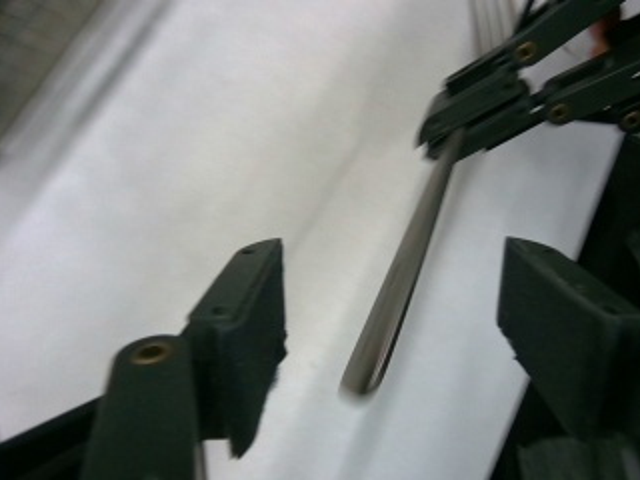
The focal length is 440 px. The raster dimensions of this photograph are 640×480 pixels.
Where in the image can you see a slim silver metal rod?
(399,291)

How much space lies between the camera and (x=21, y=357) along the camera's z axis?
0.597 feet

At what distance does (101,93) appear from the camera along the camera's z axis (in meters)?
0.21

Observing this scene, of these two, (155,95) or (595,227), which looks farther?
(595,227)

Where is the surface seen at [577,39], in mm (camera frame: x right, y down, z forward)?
(139, -109, 222)

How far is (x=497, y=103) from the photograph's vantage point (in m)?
0.15

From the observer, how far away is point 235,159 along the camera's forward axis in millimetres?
202

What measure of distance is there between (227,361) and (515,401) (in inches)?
6.40

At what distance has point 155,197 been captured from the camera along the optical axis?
19.7cm

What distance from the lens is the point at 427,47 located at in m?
0.22

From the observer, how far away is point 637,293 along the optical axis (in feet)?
0.85

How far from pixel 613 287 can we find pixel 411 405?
17.1 cm

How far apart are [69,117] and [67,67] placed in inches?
0.96

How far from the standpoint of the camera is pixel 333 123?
208 millimetres

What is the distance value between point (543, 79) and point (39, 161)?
9.58 inches

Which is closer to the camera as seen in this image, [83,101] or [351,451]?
[351,451]

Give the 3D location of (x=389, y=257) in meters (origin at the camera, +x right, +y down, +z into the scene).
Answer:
(0.032, 0.008, 0.196)

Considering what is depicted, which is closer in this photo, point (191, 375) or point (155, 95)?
point (191, 375)
